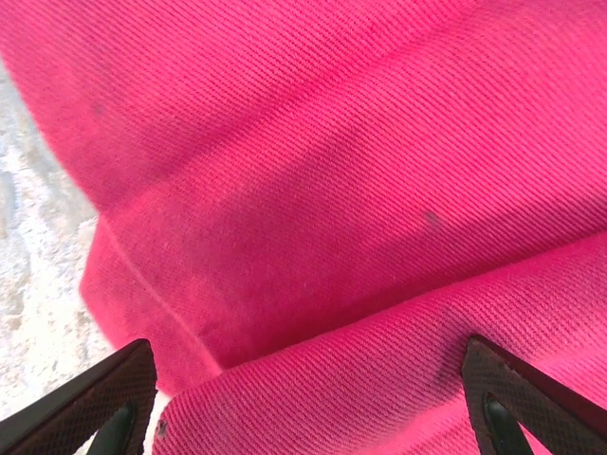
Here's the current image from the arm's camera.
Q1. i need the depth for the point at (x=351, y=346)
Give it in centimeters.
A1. 9.9

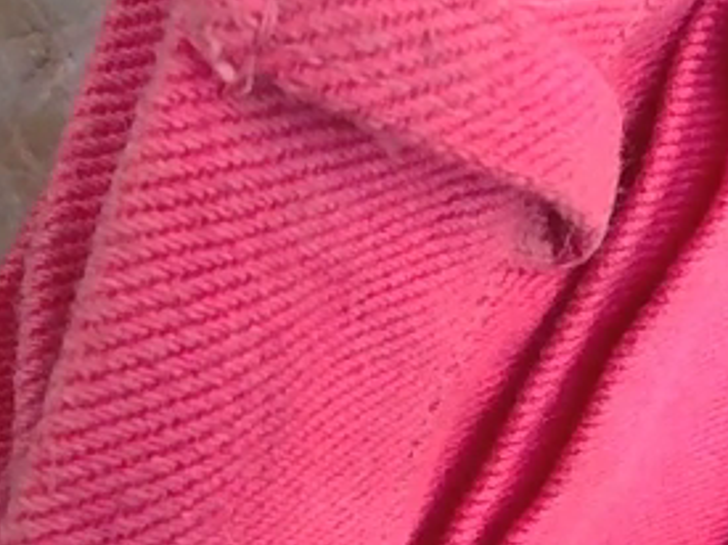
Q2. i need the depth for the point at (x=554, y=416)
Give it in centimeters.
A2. 9.5

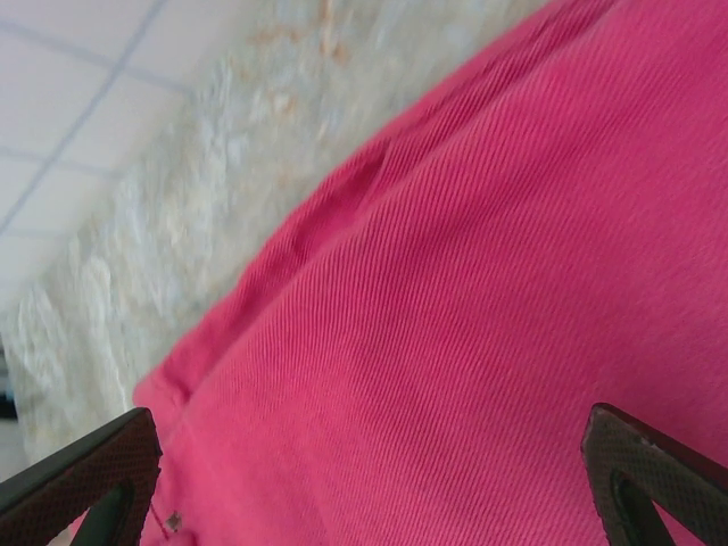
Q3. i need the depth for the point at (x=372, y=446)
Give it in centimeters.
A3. 15.0

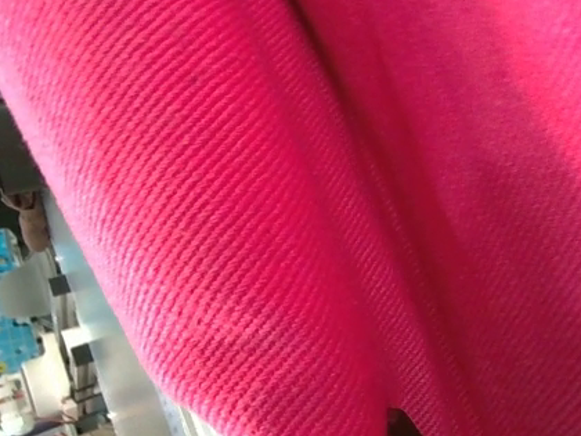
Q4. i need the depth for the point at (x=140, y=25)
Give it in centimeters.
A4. 8.1

